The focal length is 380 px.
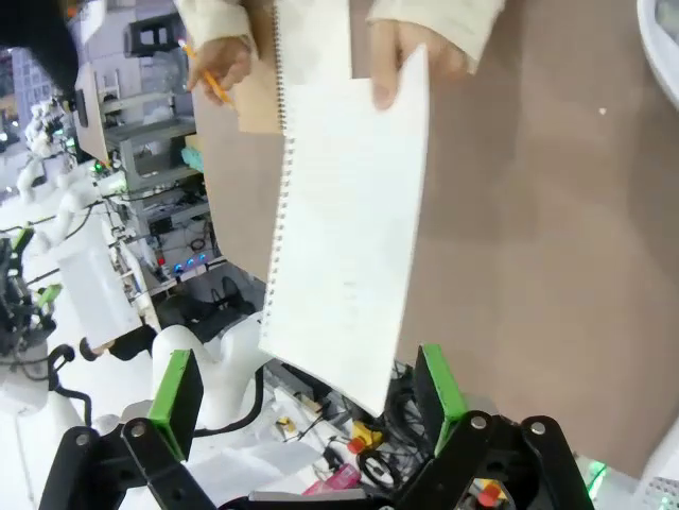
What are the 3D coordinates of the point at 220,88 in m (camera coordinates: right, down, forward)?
(-0.165, -0.243, 0.481)

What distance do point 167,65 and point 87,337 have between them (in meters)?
1.62

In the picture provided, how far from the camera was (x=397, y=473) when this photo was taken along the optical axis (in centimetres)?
90.0

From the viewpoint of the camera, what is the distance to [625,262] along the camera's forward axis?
0.28 m

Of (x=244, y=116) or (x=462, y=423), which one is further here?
(x=244, y=116)

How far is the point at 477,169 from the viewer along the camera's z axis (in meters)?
0.36

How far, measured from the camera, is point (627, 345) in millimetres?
293

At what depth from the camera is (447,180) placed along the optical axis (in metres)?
0.39

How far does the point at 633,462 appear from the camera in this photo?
311mm

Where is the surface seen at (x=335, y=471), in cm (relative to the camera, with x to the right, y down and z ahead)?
(-1.0, 66.7, 112.2)

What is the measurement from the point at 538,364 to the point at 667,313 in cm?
16.3

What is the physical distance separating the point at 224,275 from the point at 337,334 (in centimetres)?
293.6

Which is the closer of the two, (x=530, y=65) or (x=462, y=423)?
(x=462, y=423)

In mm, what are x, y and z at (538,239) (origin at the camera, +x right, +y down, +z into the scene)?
(191, -23, 336)

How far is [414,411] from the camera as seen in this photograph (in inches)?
32.51

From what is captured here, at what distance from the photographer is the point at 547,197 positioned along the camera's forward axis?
0.31 m

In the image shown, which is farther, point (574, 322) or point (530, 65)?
point (574, 322)

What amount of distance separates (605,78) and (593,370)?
283 millimetres

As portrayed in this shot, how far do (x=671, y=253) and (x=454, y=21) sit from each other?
255mm

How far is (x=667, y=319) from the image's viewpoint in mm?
254

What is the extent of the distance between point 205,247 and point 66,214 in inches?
51.97

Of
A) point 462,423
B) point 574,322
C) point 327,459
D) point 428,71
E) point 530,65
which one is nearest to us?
point 462,423

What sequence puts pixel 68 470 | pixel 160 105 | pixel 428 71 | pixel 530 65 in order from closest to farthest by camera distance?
pixel 68 470, pixel 428 71, pixel 530 65, pixel 160 105
